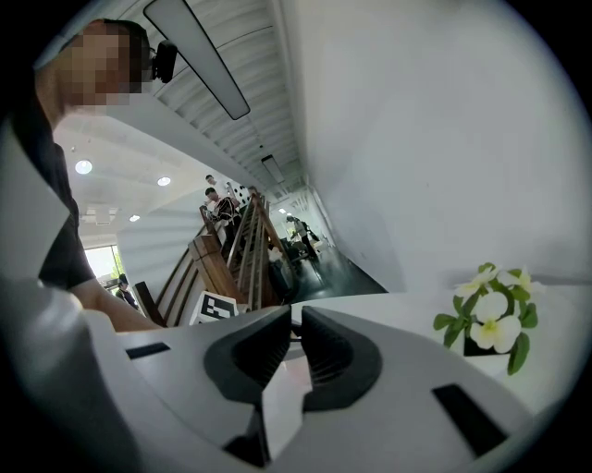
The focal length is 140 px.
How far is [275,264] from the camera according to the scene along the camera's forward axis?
248.3cm

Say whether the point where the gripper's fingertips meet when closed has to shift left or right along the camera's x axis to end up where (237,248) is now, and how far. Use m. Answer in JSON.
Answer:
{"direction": "left", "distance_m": 0.682}

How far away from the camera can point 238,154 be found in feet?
7.150

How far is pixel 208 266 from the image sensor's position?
3.111 feet

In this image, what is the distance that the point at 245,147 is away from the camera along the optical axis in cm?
209.3

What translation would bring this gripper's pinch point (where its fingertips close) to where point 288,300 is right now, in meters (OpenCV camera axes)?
(-0.164, 1.162, 2.347)

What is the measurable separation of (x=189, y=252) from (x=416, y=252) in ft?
10.986

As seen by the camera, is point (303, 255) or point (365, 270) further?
point (303, 255)

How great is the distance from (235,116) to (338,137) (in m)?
1.026

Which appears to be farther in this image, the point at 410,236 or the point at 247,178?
the point at 247,178

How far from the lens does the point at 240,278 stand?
135.6 centimetres

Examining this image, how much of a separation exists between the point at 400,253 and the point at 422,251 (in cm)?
24.5

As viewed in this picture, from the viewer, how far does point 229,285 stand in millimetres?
1005

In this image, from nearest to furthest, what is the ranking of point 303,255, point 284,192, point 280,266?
point 280,266 → point 303,255 → point 284,192

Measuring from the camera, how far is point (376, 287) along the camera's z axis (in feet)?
5.207

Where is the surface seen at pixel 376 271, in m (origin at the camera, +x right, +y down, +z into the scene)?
(0.893, 0.406, 1.441)

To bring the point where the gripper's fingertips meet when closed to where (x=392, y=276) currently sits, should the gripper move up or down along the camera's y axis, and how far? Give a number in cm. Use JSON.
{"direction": "down", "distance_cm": 30.2}

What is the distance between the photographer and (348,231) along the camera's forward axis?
1.995 metres

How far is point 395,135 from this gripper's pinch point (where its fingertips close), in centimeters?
69.4

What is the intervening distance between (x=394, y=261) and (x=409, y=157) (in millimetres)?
771

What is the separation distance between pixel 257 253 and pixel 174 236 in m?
1.810

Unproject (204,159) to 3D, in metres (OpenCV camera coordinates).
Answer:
(-1.278, -1.056, 1.586)

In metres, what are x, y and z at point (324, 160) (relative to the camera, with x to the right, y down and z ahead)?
(0.320, -0.897, 1.531)

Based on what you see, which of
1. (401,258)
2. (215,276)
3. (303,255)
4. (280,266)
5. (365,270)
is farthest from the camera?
(303,255)

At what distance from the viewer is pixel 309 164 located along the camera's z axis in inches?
98.60

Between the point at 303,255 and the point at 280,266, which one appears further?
the point at 303,255

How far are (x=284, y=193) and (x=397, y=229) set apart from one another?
12.560ft
